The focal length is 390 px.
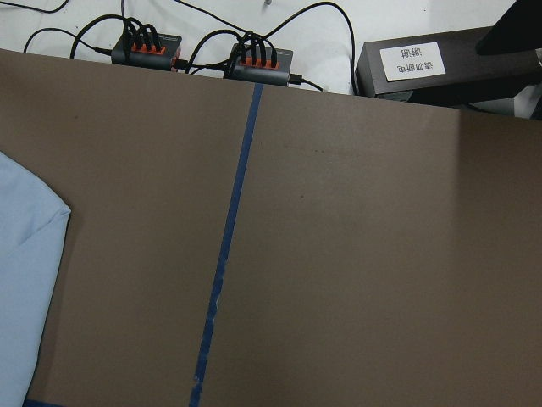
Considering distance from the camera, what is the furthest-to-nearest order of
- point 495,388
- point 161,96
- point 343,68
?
point 343,68 > point 161,96 > point 495,388

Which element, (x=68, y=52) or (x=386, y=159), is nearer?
(x=386, y=159)

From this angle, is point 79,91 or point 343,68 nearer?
point 79,91

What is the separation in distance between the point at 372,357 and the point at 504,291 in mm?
162

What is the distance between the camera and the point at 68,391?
0.408m

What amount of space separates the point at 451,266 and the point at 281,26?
0.403 meters

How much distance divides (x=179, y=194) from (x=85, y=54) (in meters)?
0.329

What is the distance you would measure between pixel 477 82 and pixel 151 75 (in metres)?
0.433

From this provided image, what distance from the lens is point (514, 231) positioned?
0.439 m

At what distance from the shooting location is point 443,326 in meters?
0.416

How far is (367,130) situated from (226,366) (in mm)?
311

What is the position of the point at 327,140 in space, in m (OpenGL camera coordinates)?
(0.066, 0.074, -0.468)

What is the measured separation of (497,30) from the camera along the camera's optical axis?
1.346 ft

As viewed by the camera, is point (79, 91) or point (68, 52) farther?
point (68, 52)

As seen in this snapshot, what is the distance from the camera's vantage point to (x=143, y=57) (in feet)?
1.911

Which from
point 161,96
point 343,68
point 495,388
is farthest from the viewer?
point 343,68

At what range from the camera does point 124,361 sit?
0.413m

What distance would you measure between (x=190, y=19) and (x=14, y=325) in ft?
1.638

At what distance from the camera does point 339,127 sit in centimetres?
47.2

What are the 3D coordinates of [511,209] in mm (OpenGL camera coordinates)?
(273, -9, -445)

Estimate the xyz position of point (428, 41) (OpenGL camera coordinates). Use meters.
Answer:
(0.214, 0.221, -0.537)

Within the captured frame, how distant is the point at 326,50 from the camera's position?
2.011ft

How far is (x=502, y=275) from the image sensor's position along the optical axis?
0.428 metres
